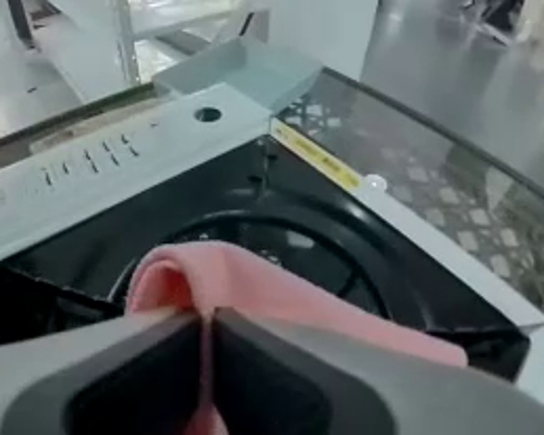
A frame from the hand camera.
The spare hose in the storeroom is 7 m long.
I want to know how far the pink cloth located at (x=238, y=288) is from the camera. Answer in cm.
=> 11.9 centimeters.
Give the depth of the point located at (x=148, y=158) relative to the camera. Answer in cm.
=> 20.2 centimeters.
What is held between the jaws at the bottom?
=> A pink cloth
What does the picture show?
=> A gripper holds a pink cloth over a black recessed surface with a round ring, inside a white-framed appliance-like object.
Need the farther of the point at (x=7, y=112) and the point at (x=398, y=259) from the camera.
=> The point at (x=7, y=112).
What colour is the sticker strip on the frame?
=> The sticker strip is yellow.
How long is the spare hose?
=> The spare hose is 7 m long.
